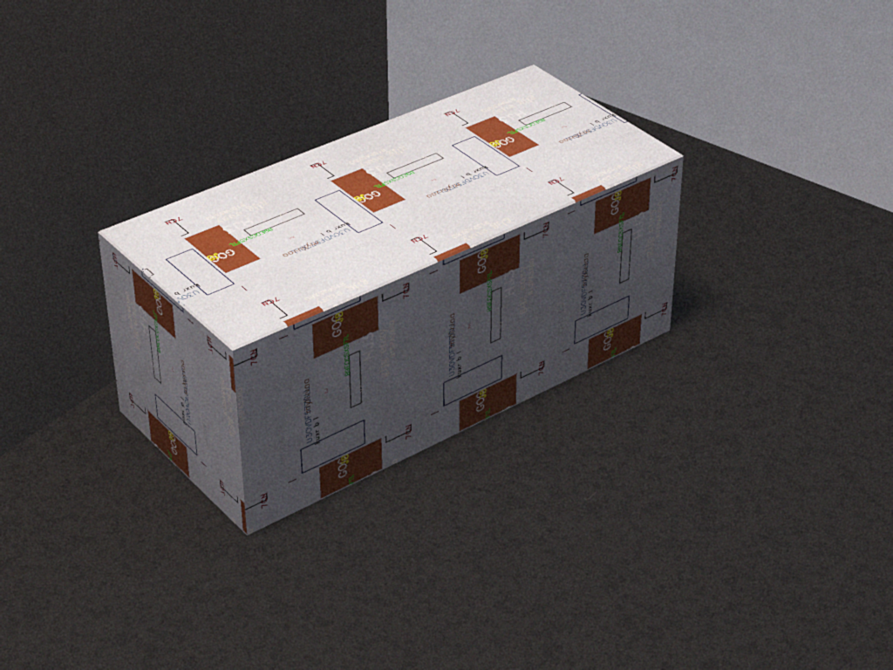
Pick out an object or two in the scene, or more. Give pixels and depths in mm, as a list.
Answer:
- box (389, 290): 811 mm

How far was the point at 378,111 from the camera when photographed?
48.57 inches

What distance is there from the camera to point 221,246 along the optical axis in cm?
82.9

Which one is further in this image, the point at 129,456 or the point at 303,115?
the point at 303,115

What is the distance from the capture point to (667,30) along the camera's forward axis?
2.80 meters

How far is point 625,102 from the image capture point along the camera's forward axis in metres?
2.64

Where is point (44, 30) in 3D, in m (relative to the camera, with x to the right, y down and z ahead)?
(-0.194, -0.146, 0.987)

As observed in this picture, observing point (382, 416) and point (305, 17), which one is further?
point (305, 17)

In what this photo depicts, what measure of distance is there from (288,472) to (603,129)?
212mm

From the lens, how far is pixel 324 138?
3.938 ft

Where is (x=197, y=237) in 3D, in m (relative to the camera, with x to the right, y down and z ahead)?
(-0.101, -0.040, 0.834)

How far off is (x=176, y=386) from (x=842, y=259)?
1.130 feet

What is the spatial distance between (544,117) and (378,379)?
156mm

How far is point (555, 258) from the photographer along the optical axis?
0.87m

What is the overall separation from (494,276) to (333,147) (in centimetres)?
10.0

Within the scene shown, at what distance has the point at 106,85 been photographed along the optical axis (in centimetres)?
103.6

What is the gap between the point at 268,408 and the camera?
0.80 meters
